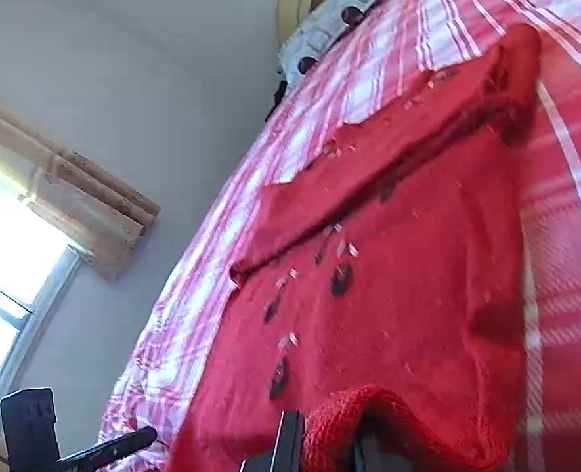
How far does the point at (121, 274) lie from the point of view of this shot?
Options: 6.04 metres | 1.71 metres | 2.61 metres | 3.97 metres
1.71 metres
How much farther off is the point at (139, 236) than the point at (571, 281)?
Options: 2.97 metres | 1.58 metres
1.58 metres
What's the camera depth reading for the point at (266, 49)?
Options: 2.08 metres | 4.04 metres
2.08 metres
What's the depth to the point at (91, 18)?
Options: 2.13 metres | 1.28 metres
2.13 metres
